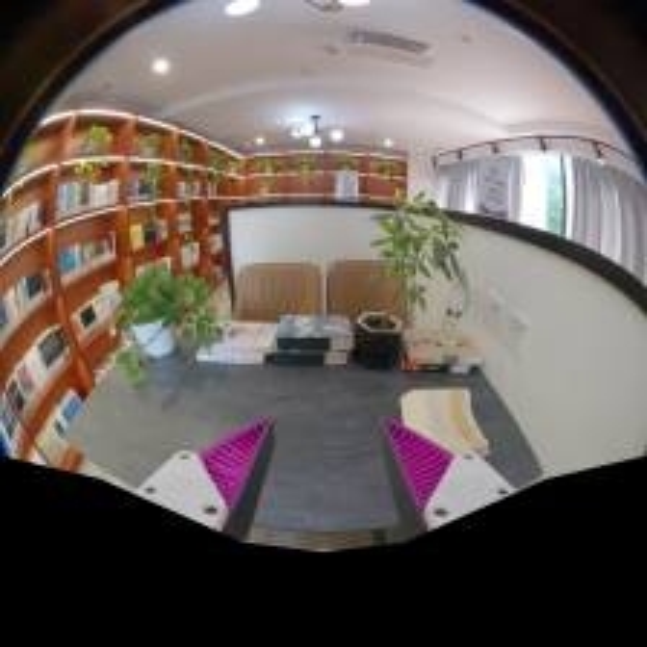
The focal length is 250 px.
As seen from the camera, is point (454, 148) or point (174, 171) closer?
point (174, 171)

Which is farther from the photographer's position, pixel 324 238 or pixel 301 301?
pixel 324 238

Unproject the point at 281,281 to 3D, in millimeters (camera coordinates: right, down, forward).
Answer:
(-198, -193, 1163)

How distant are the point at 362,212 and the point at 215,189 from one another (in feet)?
9.46

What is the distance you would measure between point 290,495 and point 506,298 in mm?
678

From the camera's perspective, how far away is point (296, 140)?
137.98 inches

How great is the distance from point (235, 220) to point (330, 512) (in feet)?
5.56

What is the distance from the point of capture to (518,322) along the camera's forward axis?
0.48m

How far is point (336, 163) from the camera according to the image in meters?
4.12

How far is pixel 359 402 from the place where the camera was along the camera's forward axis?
565 millimetres

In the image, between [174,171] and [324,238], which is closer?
[324,238]

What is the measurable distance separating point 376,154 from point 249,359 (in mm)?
4799

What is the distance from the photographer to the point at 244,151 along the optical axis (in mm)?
3798

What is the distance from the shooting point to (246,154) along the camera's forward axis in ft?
12.97

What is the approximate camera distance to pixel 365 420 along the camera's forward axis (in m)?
0.52

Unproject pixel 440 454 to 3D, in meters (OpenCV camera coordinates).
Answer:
(0.055, 0.062, 0.098)

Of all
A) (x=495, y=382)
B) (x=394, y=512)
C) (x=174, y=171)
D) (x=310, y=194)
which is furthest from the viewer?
(x=310, y=194)

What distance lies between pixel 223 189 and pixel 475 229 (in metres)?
3.96

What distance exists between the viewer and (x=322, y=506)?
336 millimetres

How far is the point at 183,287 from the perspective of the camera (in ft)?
2.21

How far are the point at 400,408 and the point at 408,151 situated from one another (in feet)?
16.38

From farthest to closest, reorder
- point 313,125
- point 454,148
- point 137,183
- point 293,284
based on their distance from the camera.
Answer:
point 454,148 → point 313,125 → point 137,183 → point 293,284

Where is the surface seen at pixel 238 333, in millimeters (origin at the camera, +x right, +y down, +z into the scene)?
(-264, 33, 749)
